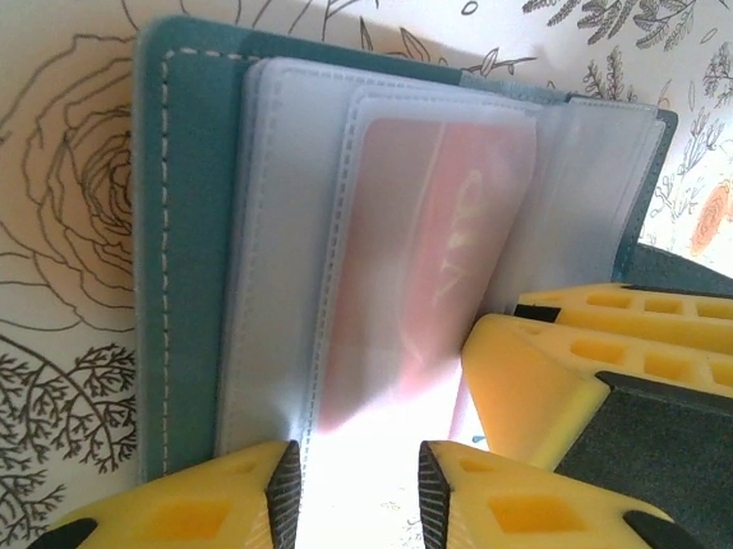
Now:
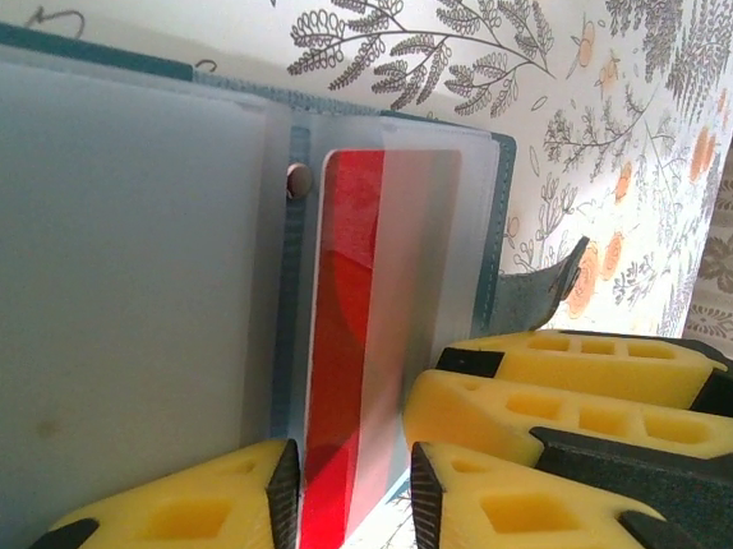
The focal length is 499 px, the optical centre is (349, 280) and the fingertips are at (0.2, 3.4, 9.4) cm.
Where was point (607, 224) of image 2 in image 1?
out of view
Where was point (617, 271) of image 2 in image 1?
out of view
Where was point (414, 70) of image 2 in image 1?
[611, 6]
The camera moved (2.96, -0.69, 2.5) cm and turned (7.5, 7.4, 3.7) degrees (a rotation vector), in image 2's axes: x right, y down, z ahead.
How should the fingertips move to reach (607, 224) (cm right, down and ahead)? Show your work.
In image 1: out of view, so can't triangulate
Depth by eye ≈ 24.1 cm
Right of the camera = (x - centre x) * depth / focal length = (607 - 349) * 24.1 / 499 = 12.5 cm
Down from the camera = (y - centre y) * depth / focal length = (224 - 280) * 24.1 / 499 = -2.7 cm
Offset = (right, down, depth) - fingertips = (12.5, -2.7, 24.1) - (0.2, 3.4, 9.4) = (12.3, -6.1, 14.7) cm
If I closed now, would that point be between the fingertips? no
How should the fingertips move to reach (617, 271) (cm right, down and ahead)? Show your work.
In image 1: out of view, so can't triangulate
Depth by eye ≈ 27.4 cm
Right of the camera ≈ 14.9 cm
Down from the camera ≈ -0.5 cm
Offset = (right, down, depth) - fingertips = (14.9, -0.5, 27.4) - (0.2, 3.4, 9.4) = (14.7, -3.9, 18.0) cm
If I closed now, would that point be between the fingertips? no
